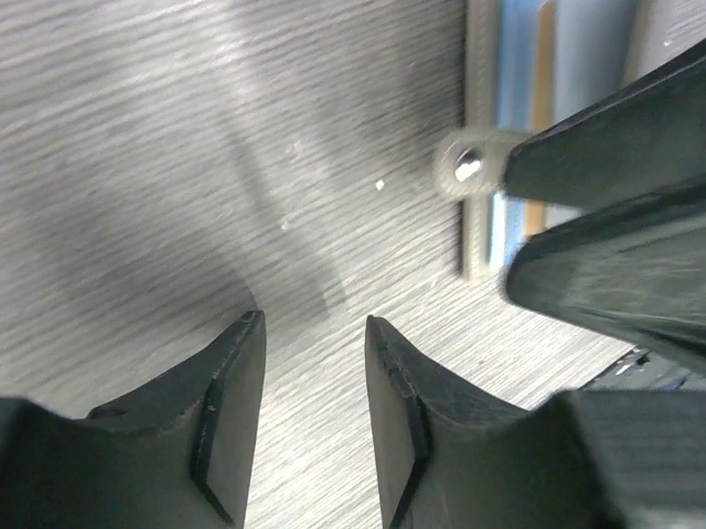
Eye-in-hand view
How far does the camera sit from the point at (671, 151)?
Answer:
The distance between the lens and the point at (671, 151) is 11.9 cm.
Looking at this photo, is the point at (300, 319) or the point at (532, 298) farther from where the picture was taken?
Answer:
Looking at the point at (300, 319) and the point at (532, 298), the one further back is the point at (300, 319).
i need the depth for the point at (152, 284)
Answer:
Measured from the camera, the point at (152, 284) is 12.8 cm away.
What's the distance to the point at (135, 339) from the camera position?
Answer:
The distance from the camera to the point at (135, 339) is 13.1 cm.
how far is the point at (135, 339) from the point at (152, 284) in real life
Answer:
As the crow flies, the point at (152, 284) to the point at (135, 339) is 1.7 cm.
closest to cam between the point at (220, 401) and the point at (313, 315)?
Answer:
Looking at the point at (220, 401) and the point at (313, 315), what sits nearer the lens is the point at (220, 401).
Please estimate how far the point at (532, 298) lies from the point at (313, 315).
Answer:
Measured point to point, the point at (532, 298) and the point at (313, 315) are 8.1 cm apart.
